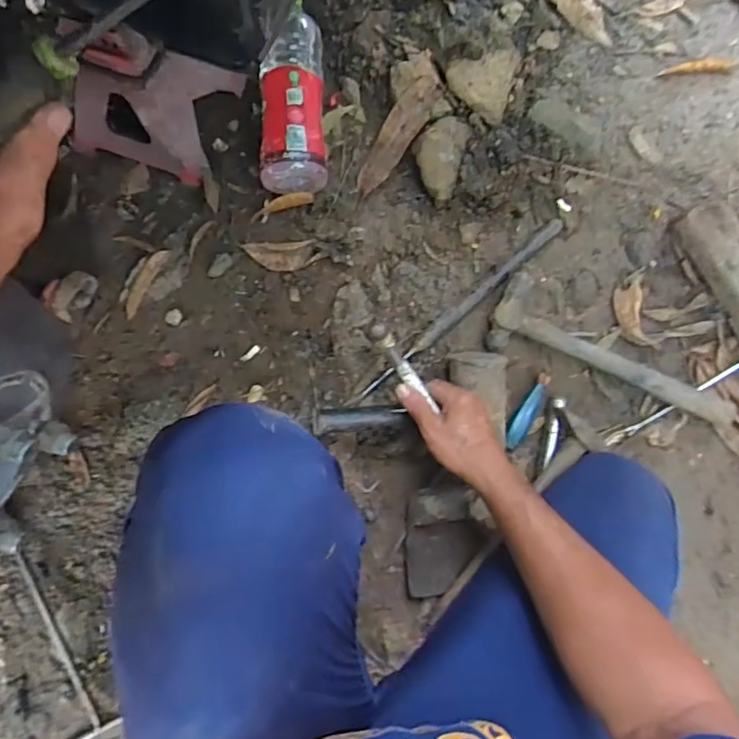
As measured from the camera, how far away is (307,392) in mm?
708

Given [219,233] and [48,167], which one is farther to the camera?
[219,233]

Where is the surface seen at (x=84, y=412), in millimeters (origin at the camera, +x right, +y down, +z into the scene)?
(-377, 55, 729)

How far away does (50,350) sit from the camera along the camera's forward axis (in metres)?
0.416

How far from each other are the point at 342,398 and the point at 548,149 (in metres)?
0.428

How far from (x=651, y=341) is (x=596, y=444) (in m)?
0.168

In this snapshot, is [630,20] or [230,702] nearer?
[230,702]

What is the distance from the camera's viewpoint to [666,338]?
2.471 feet

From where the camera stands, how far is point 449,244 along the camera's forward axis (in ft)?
2.399

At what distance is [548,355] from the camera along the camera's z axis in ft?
2.433

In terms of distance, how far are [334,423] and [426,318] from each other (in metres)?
0.202

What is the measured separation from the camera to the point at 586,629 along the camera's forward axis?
44.0 centimetres

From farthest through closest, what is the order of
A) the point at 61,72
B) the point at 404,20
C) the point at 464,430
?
the point at 404,20 > the point at 464,430 > the point at 61,72

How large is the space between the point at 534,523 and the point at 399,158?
48.9cm

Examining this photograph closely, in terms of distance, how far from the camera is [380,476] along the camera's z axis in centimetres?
71.0

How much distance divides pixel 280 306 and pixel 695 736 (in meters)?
0.583

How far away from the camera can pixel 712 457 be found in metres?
0.757

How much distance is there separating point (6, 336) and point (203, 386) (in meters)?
0.364

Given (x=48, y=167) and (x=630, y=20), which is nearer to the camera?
(x=48, y=167)

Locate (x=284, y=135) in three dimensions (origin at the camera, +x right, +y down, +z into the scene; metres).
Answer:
(-0.105, -0.290, 0.672)

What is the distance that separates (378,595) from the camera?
0.714m

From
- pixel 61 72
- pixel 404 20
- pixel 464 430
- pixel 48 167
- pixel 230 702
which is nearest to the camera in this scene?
pixel 61 72

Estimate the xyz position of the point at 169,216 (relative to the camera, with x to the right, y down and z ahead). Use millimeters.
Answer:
(-274, -210, 745)
